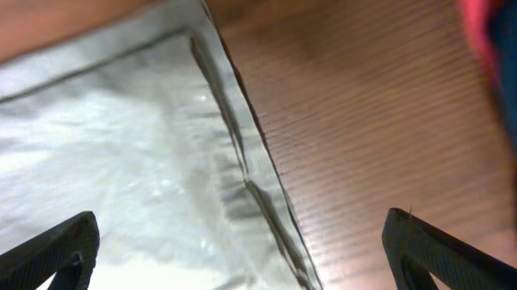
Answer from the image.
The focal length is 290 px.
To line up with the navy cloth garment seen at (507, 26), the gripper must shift right.
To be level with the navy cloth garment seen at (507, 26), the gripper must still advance 5.8 cm.
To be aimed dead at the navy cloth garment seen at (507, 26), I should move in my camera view up.
